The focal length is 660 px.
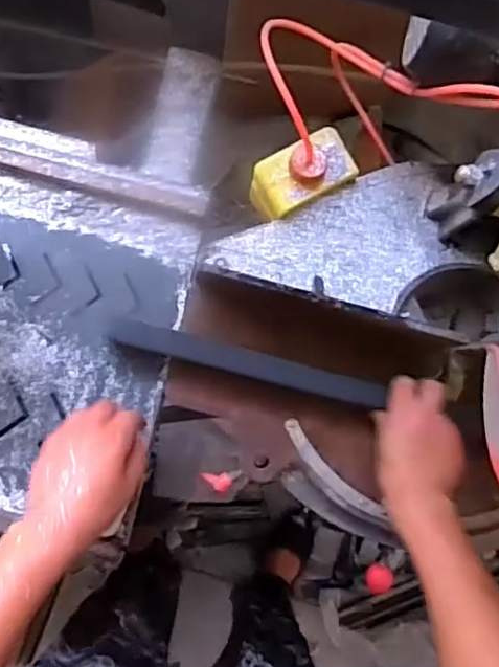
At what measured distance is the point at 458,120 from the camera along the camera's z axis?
1.385m

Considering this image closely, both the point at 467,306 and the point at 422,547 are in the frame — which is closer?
the point at 422,547

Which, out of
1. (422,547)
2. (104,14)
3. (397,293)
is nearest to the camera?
(422,547)

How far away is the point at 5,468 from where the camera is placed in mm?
686

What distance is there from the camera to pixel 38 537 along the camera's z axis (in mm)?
469

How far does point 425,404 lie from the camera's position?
643 millimetres

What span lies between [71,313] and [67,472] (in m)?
0.241

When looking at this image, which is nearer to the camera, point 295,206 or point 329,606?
point 295,206

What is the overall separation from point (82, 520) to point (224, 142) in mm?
948

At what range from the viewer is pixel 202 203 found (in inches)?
27.78

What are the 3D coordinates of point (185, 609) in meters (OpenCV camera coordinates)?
(-0.126, 0.546, 1.287)

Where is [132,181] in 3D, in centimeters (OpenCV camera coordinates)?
(-12.2, -15.8, 69.9)

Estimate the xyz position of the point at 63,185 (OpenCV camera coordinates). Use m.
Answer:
(-0.195, -0.154, 0.704)

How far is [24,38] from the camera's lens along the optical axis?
4.609 ft

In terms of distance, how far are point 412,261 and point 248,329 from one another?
0.610 feet

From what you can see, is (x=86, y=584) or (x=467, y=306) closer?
(x=467, y=306)

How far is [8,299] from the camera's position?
0.698 m

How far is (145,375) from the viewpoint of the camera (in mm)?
700

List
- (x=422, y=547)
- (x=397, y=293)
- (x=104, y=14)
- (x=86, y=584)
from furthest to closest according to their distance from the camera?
1. (x=86, y=584)
2. (x=104, y=14)
3. (x=397, y=293)
4. (x=422, y=547)

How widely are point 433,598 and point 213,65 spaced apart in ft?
1.993

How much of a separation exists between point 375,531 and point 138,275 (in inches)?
14.54

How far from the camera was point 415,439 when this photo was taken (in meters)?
0.617

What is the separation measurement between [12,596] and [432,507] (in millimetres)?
352
